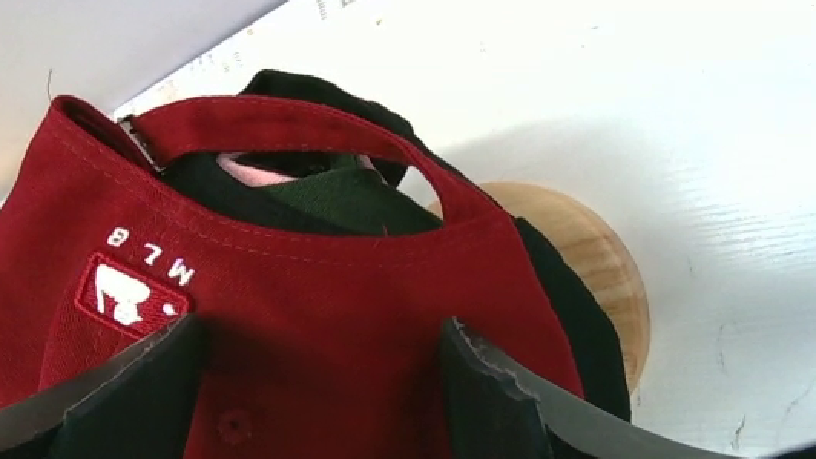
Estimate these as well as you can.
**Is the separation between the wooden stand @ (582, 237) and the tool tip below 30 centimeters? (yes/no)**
Yes.

